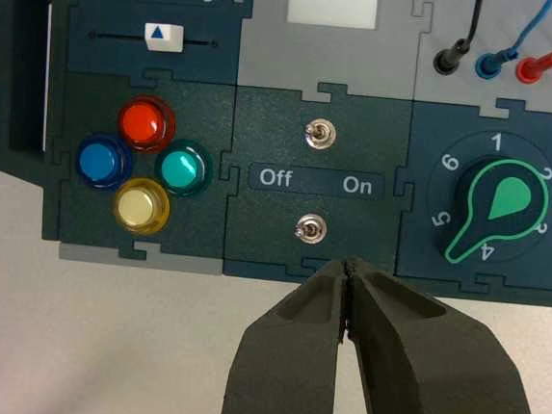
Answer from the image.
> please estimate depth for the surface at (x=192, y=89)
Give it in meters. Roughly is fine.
0.24 m or so.
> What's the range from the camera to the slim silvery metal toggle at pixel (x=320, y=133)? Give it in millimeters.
Roughly 230 mm.
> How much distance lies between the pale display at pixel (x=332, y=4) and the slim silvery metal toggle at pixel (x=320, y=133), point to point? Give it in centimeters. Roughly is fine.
roughly 7 cm
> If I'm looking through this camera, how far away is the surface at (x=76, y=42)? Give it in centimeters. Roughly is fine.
25 cm or so.
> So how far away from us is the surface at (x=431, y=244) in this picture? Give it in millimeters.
Roughly 226 mm from the viewpoint.
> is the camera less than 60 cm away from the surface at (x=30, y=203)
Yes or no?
yes
